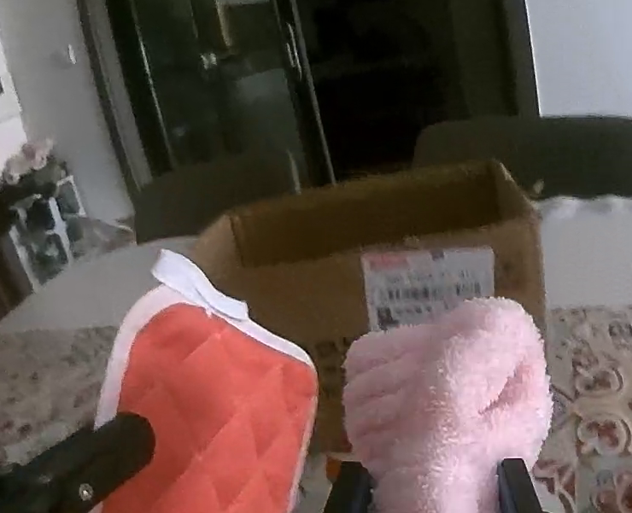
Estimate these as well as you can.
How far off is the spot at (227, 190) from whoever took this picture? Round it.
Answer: approximately 96 cm
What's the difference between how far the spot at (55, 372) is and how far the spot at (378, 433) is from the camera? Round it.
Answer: approximately 53 cm
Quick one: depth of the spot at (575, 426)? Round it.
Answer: approximately 32 cm
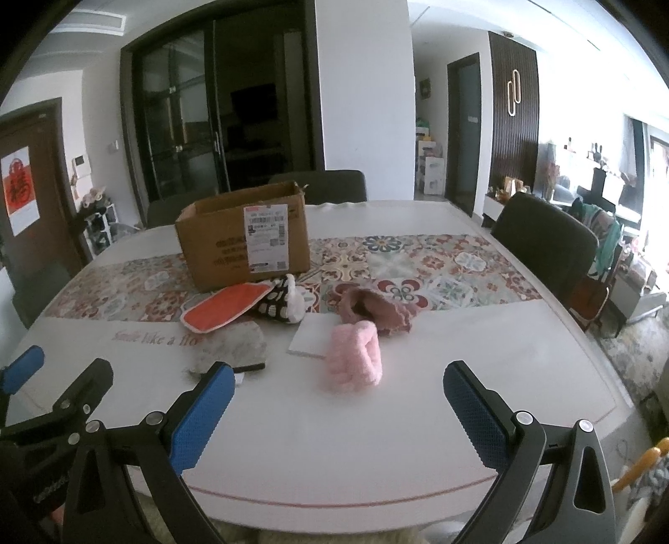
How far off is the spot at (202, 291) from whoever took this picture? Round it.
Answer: approximately 46 cm
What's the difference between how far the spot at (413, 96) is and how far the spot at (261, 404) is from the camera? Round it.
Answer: approximately 99 cm
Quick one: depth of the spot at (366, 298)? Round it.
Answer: approximately 35 cm
